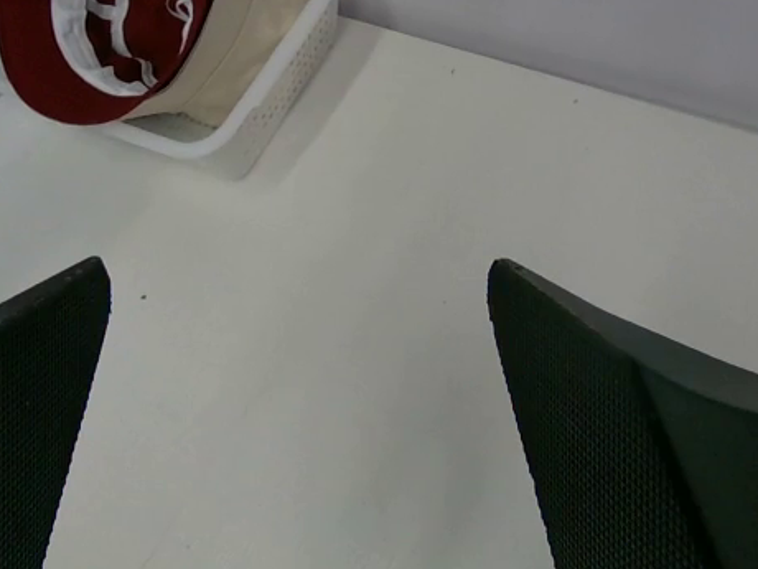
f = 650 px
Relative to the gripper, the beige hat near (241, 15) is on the left.
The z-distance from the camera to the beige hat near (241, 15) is 532mm.
